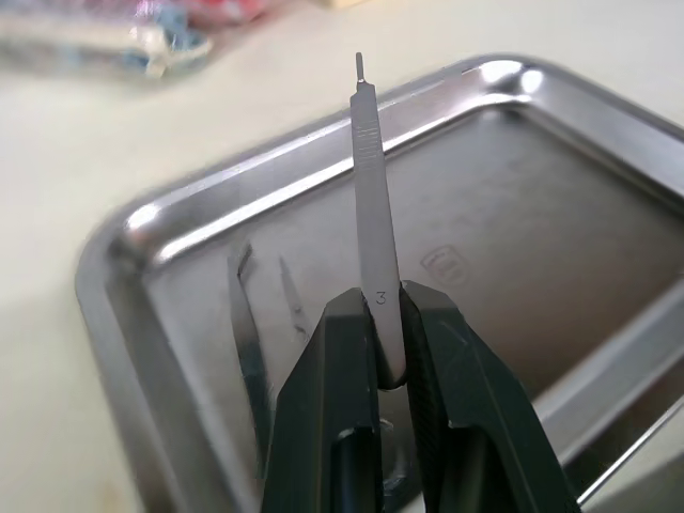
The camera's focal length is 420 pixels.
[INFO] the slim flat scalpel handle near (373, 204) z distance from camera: 108 mm
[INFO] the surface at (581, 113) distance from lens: 251 mm
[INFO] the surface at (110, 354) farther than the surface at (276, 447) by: 97 mm
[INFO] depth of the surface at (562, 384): 161 mm
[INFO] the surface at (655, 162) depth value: 224 mm
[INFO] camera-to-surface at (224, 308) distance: 186 mm
